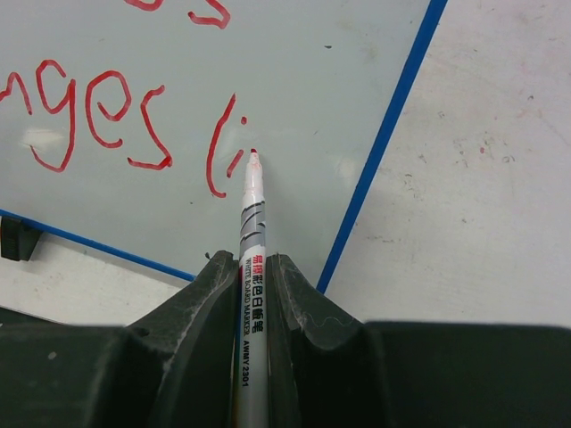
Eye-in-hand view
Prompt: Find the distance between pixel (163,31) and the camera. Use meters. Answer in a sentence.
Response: From where the picture was taken, pixel (163,31) is about 0.175 meters away.

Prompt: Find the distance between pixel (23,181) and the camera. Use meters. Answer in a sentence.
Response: From where the picture was taken, pixel (23,181) is about 0.235 meters away.

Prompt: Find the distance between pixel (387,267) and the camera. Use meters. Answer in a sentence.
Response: From where the picture was taken, pixel (387,267) is about 0.295 meters away.

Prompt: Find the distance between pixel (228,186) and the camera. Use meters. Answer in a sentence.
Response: From where the picture was taken, pixel (228,186) is about 0.212 meters away.

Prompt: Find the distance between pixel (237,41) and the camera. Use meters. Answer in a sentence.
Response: From where the picture was taken, pixel (237,41) is about 0.172 meters away.

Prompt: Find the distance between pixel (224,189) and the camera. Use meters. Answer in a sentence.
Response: From where the picture was taken, pixel (224,189) is about 0.213 meters away.

